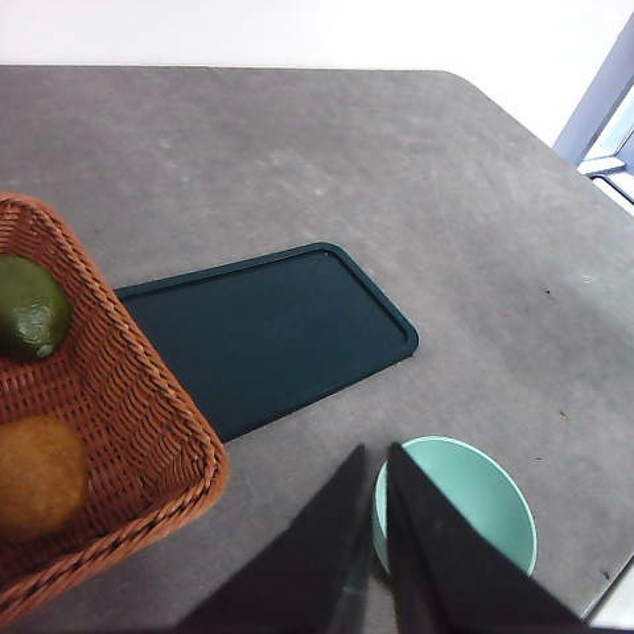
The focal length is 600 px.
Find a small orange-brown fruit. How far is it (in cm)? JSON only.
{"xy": [28, 473], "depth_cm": 32.2}
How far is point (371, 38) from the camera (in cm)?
99.6
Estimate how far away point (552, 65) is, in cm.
145.9
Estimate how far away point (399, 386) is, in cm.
54.7
